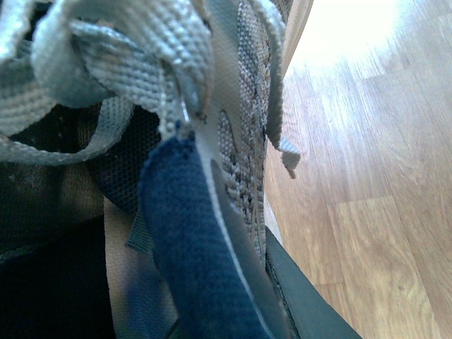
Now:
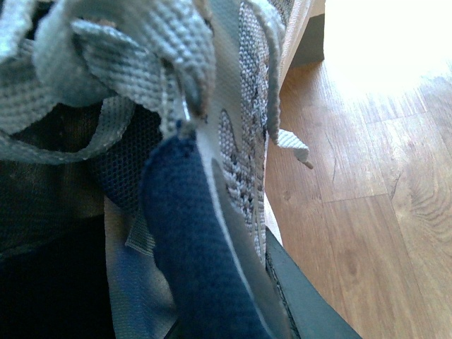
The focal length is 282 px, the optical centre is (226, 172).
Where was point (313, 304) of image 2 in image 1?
on the gripper
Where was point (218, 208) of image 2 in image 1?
moved
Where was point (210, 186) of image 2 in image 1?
moved
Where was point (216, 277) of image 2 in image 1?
on the gripper
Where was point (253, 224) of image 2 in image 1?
moved
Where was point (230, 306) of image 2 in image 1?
on the gripper
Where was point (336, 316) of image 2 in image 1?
on the gripper
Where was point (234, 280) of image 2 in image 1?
on the gripper
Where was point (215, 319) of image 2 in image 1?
on the gripper
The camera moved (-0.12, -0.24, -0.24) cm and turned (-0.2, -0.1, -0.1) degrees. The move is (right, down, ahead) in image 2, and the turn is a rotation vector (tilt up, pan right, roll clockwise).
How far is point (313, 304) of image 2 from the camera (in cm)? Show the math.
Same point in image 1: it moves with the camera, so can't triangulate
Estimated depth: about 6.4 cm
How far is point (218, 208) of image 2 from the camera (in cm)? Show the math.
Same point in image 1: it moved, so can't triangulate
Estimated depth: about 5.9 cm
